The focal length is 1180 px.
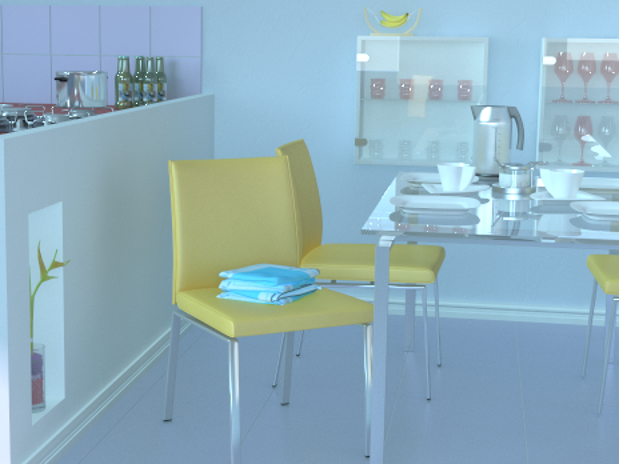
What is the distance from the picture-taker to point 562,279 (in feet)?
14.1

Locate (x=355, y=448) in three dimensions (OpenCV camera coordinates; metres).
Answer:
(0.11, 0.54, 2.98)

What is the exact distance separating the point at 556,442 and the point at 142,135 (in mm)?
1453

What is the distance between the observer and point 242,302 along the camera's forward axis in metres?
2.88

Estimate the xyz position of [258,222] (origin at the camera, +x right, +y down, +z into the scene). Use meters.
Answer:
(-0.14, -0.03, 3.13)

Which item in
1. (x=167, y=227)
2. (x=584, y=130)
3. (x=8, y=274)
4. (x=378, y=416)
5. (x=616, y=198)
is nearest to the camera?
(x=8, y=274)

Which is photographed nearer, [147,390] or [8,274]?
[8,274]

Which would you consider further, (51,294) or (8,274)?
(51,294)

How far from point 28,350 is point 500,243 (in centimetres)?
110

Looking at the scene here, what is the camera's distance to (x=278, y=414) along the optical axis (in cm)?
323

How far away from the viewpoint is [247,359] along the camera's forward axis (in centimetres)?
376

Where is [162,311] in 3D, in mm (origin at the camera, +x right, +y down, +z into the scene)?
(-473, 254, 3782)

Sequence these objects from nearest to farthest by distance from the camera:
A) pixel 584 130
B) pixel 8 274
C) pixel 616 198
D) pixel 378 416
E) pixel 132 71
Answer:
pixel 8 274, pixel 378 416, pixel 616 198, pixel 584 130, pixel 132 71

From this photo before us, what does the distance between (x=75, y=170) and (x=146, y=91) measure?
1.29 m

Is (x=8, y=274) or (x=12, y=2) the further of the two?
(x=12, y=2)

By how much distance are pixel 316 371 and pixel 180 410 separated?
55 centimetres

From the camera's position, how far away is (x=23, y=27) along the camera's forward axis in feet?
14.6

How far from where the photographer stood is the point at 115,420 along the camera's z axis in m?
3.15

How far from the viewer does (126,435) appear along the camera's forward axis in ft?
9.96

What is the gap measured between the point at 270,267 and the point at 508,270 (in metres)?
1.57

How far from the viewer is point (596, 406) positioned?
3373 mm

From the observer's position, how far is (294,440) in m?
3.03

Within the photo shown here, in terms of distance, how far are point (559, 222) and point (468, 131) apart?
1.31 metres
